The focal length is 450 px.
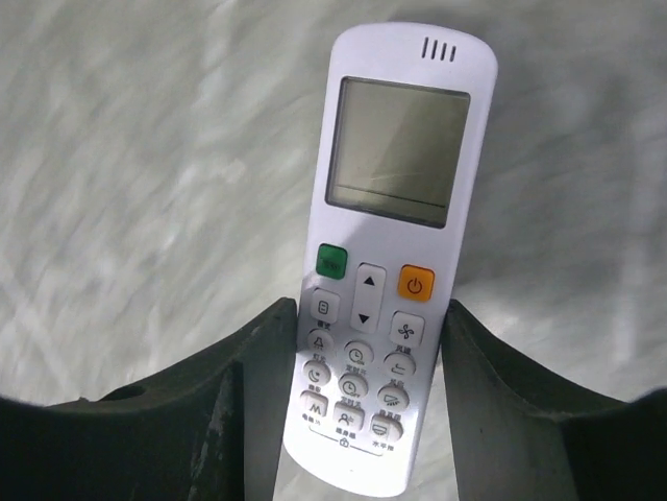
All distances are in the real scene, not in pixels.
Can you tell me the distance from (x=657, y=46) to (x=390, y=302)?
10.2 cm

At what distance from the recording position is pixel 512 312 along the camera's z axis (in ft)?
0.503

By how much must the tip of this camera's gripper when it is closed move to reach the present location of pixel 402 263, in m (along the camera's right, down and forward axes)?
(0.008, -0.014, -0.022)

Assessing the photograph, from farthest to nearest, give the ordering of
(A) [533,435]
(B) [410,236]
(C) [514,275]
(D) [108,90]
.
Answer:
(D) [108,90], (C) [514,275], (B) [410,236], (A) [533,435]

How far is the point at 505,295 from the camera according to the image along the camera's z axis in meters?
0.152

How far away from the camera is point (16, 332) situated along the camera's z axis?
26.5 cm

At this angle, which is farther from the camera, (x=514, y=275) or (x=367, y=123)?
(x=514, y=275)

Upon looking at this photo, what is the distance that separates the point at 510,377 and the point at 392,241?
2.27 inches

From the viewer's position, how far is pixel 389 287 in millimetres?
129

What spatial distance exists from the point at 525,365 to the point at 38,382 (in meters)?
0.282

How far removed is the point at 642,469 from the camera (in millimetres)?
32

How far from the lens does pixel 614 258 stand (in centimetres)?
13.4

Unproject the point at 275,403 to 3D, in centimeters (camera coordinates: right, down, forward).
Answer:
(-1.4, 3.8, 11.4)

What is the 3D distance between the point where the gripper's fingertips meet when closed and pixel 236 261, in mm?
68

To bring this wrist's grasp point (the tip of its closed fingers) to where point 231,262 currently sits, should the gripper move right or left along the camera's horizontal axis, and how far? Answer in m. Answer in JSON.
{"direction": "left", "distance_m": 0.053}

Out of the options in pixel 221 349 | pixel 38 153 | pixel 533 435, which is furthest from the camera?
pixel 38 153

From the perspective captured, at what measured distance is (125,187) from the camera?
20.1 cm

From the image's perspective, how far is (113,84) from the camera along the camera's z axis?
185 millimetres

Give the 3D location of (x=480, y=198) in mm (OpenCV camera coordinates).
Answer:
(49, -17, 145)

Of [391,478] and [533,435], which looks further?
[391,478]

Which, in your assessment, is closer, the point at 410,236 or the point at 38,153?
the point at 410,236

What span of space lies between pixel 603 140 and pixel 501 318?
0.068m

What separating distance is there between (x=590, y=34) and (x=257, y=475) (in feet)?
0.462

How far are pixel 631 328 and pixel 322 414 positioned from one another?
10.5 cm

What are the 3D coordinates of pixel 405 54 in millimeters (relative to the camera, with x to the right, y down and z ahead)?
(19, -52, 119)

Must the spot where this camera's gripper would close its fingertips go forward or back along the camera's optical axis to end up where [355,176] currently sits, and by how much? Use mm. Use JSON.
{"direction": "back", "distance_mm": 20}

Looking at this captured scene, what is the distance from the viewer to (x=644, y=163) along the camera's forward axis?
0.123 m
